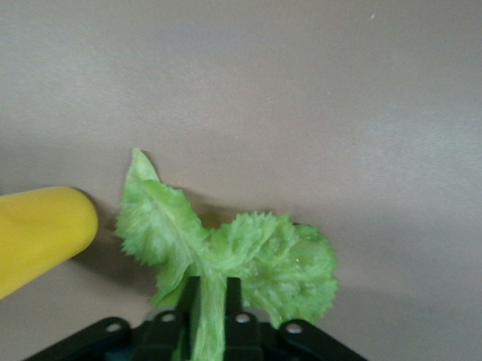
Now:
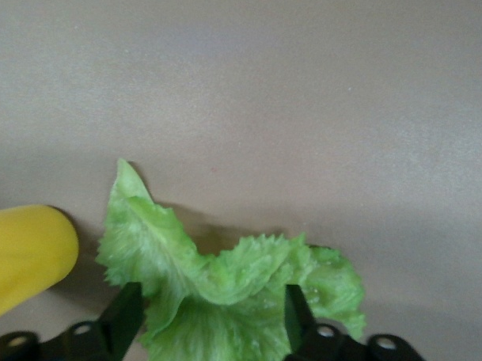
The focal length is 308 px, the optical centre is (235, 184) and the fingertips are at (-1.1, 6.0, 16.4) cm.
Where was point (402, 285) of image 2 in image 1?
[368, 257]
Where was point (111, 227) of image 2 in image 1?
[126, 206]
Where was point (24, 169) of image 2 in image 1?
[49, 156]
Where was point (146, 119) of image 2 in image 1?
[156, 115]
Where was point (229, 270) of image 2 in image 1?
[227, 240]
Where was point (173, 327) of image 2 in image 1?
[179, 289]
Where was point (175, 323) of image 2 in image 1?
[181, 286]
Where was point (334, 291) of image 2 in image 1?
[312, 260]
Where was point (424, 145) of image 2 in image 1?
[389, 141]
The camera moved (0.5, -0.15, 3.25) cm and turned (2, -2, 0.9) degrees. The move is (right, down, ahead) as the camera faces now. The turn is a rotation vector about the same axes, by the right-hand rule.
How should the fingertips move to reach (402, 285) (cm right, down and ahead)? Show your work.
In image 1: (368, 257)
Lens distortion: small
Corrected for the turn = (368, 257) rotated by (-2, 2, -0.9) degrees = (383, 267)
Disparity in x = 383 - 402 = -19 px
Pixels from centre = 383 - 235 = 148 px
Depth = (focal length · move right - pixels from centre · move ahead) / disparity = (308 · 0.5 - 148 · 3.25) / (-19) = (154 - 481) / (-19) = -327 / (-19) = 17.2 cm
Right of the camera ≈ 9.5 cm
Down from the camera ≈ 5.7 cm
Offset = (right, down, depth) - fingertips = (9.5, 5.7, 17.2) - (-1.1, 6.0, 16.4) = (10.6, -0.3, 0.8) cm
Would closing now pinch that exact spot? no
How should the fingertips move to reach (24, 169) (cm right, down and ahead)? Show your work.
In image 1: (49, 156)
Lens distortion: small
Corrected for the turn = (49, 156) rotated by (-2, 2, -0.9) degrees = (63, 170)
Disparity in x = 63 - 24 = 39 px
Pixels from centre = 63 - 235 = -172 px
Depth = (focal length · move right - pixels from centre · move ahead) / disparity = (308 · 0.5 - (-172) · 3.25) / 39 = (154 - (-559)) / 39 = 713 / 39 = 18.3 cm
Right of the camera ≈ -12.7 cm
Down from the camera ≈ -0.9 cm
Offset = (right, down, depth) - fingertips = (-12.7, -0.9, 18.3) - (-1.1, 6.0, 16.4) = (-11.6, -6.9, 1.9) cm
Would closing now pinch that exact spot? no
